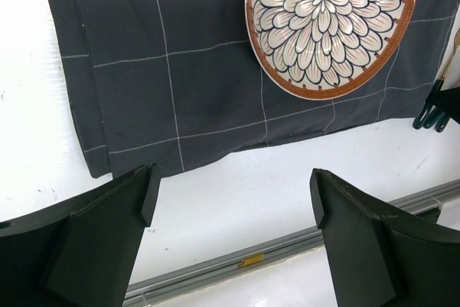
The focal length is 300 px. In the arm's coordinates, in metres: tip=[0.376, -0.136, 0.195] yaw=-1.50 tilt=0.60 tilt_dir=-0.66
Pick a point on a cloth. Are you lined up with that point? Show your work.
Cloth: at (171, 89)
Going straight down, the gripper lands at: (165, 87)
Error right in the picture ≈ 0.005 m
Error up in the picture ≈ -0.003 m
Picture right, in the arm's axes = (cos(yaw), sin(yaw)) = (cos(-1.50), sin(-1.50)) = (0.071, -0.997)
Picture up, in the arm's axes = (-sin(yaw), cos(yaw)) = (0.997, 0.071)
Move = error right * picture right + error up * picture up = 0.005 * (0.071, -0.997) + (-0.003) * (0.997, 0.071) = (-0.003, -0.005) m
Target = tip + move = (0.376, -0.136) + (-0.003, -0.005) = (0.373, -0.141) m
Distance to move = sqrt((-0.003)^2 + (-0.005)^2) = 0.006 m
Lined up (within 0.02 m)? 0.006 < 0.02, so yes
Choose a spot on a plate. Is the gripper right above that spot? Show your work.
Plate: at (329, 15)
Going straight down, the gripper lands at: (165, 87)
Error right in the picture ≈ 0.183 m
Error up in the picture ≈ 0.062 m
Picture right, in the arm's axes = (cos(yaw), sin(yaw)) = (cos(-1.50), sin(-1.50)) = (0.071, -0.997)
Picture up, in the arm's axes = (-sin(yaw), cos(yaw)) = (0.997, 0.071)
Move = error right * picture right + error up * picture up = 0.183 * (0.071, -0.997) + 0.062 * (0.997, 0.071) = (0.075, -0.178) m
Target = tip + move = (0.376, -0.136) + (0.075, -0.178) = (0.451, -0.314) m
Distance to move = sqrt(0.075^2 + (-0.178)^2) = 0.193 m
Lined up (within 0.02 m)? 0.193 >= 0.02, so no
